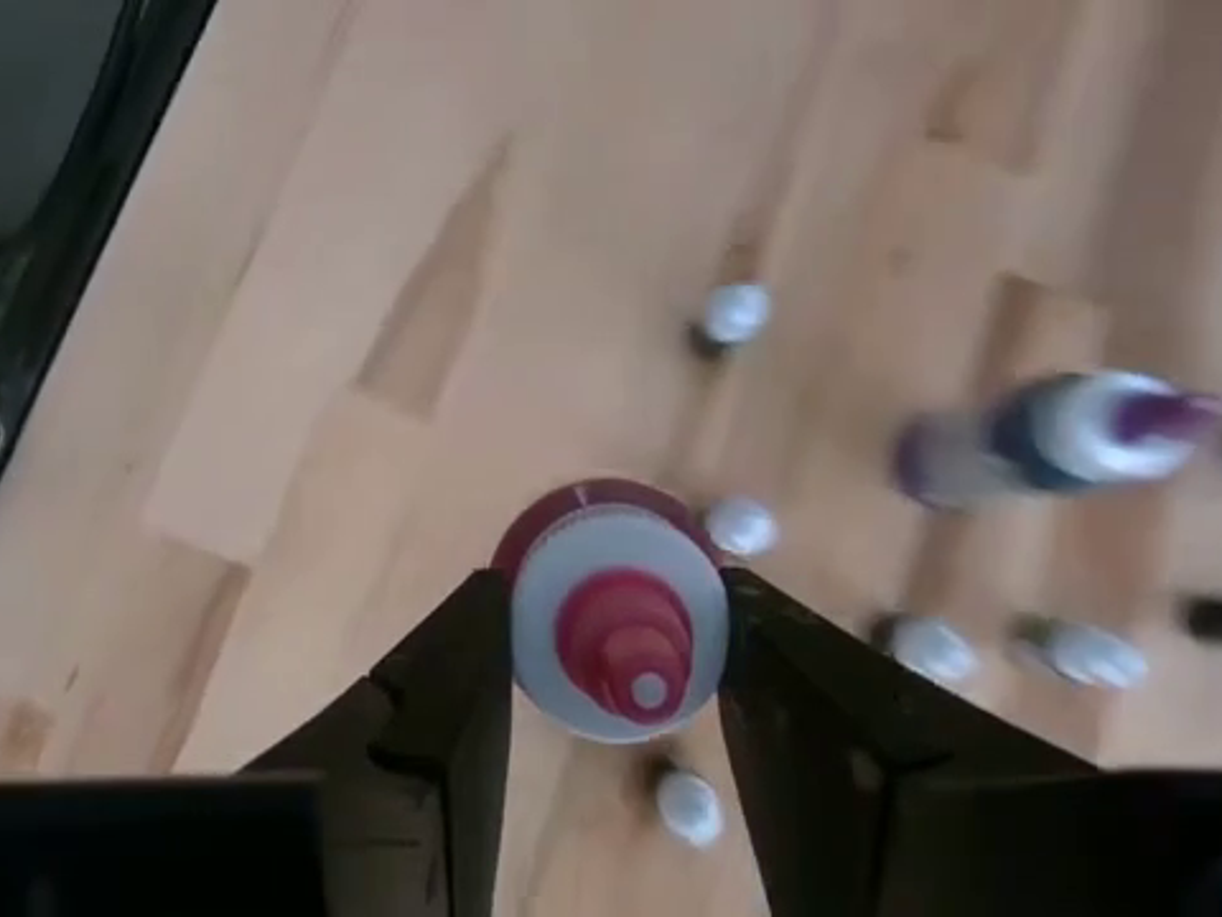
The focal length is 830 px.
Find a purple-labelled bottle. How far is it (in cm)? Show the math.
Location: (1083, 431)
Endpoints: (1050, 378), (1065, 492)
Apparent size = √((1065 - 1050)² + (492 - 378)²) = 115 px
Real size ≈ 3.2 cm
Distance = focal length × real size / apparent size = 830 × 3.2 / 115 = 23.1 cm
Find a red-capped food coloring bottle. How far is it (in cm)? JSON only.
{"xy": [619, 632], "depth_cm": 8.9}
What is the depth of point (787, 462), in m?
0.305
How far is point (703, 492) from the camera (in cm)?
30.2
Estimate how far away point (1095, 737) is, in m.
0.300
